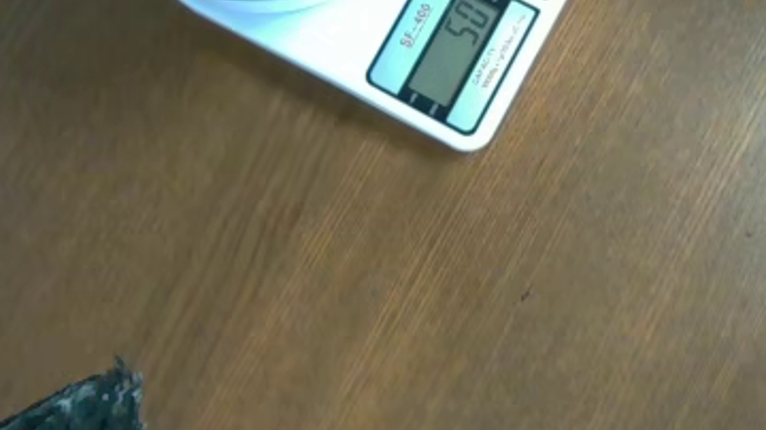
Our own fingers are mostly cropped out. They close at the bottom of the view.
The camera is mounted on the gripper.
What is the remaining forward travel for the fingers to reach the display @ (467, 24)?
0.245 metres

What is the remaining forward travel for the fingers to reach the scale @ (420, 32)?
0.241 metres

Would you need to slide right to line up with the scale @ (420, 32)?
no

